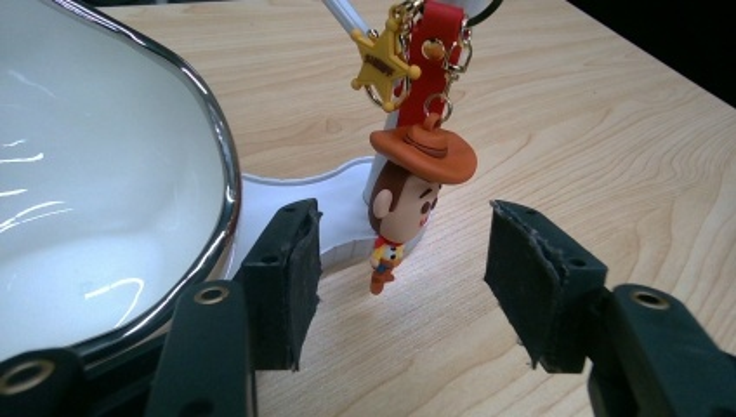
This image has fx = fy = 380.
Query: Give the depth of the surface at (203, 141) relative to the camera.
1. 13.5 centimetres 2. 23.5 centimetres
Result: 1.
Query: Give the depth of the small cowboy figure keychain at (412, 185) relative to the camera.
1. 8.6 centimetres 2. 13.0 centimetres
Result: 2.
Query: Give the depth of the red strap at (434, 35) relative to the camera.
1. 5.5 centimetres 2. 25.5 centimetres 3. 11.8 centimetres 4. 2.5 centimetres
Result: 3.
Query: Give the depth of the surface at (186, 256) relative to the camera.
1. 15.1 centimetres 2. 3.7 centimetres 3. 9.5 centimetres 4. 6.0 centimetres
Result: 1.
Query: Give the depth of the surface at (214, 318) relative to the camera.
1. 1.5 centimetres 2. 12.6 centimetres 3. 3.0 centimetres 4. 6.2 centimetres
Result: 4.
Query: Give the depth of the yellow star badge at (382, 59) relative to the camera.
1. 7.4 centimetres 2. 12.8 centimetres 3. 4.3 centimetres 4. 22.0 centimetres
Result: 2.
